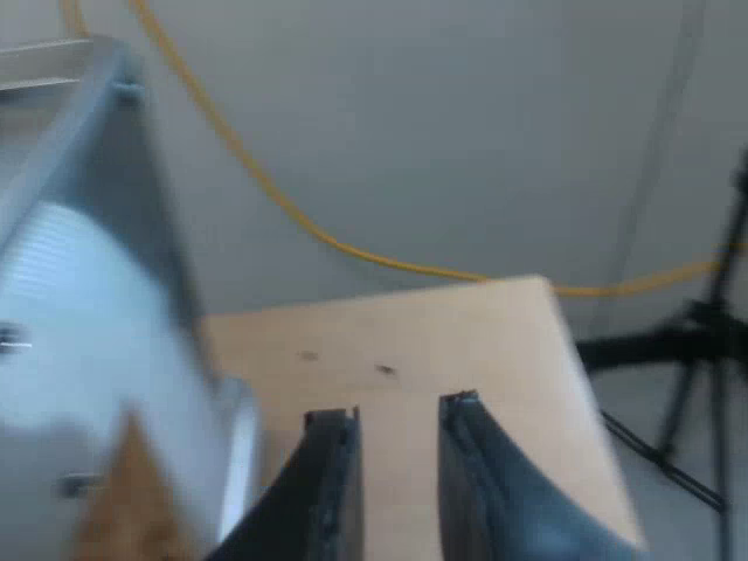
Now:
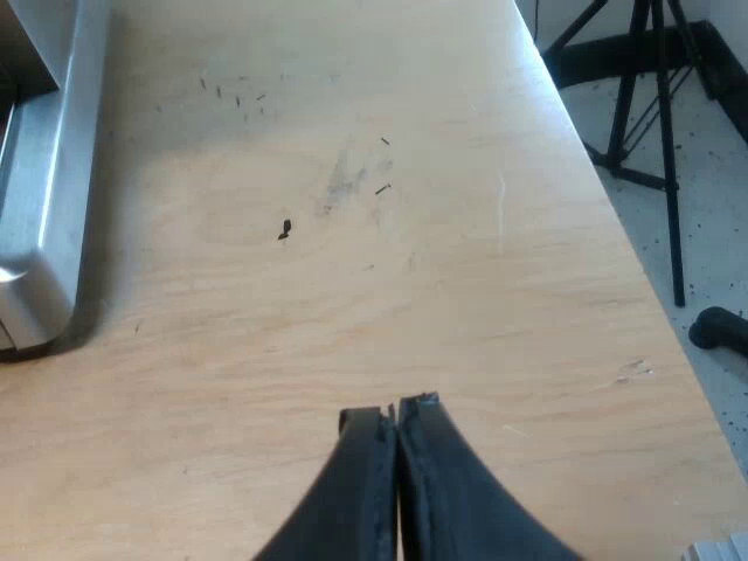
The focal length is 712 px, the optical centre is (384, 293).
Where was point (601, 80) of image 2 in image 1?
[649, 366]
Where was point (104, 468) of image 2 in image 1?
out of view
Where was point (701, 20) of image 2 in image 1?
[747, 321]
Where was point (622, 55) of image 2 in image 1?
[670, 347]
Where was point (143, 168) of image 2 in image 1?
out of view
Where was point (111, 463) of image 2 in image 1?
out of view
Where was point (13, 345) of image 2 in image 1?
out of view
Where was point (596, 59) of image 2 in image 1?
[645, 348]
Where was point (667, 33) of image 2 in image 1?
[716, 337]
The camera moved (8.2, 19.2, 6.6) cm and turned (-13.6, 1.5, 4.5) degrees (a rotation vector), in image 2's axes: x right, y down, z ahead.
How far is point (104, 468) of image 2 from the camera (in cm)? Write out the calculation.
Match in image 1: out of view, so can't triangulate
Estimated depth ≈ 30.3 cm
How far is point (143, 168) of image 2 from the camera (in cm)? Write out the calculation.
Match in image 1: out of view, so can't triangulate
Estimated depth ≈ 41.0 cm
